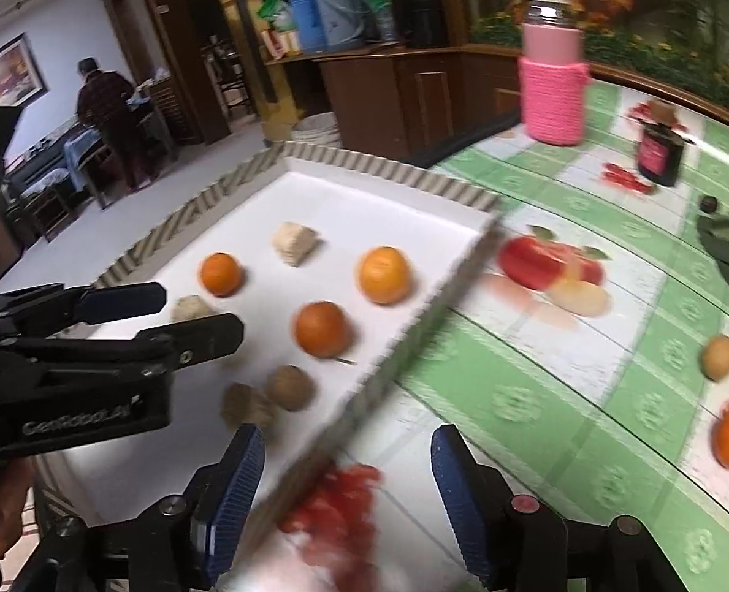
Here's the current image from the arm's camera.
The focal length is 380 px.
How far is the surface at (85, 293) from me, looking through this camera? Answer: 0.157 m
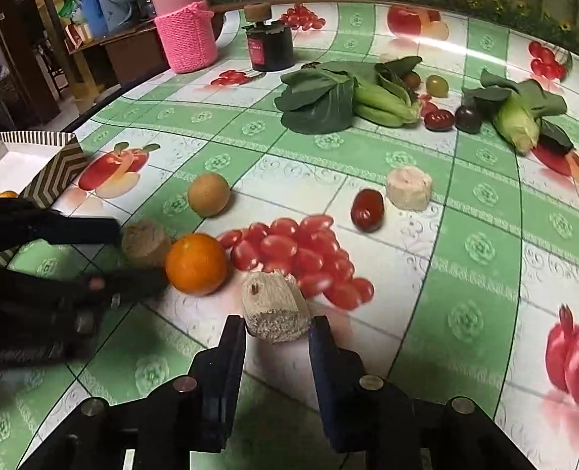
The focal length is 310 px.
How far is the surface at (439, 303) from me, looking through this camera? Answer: 0.140 m
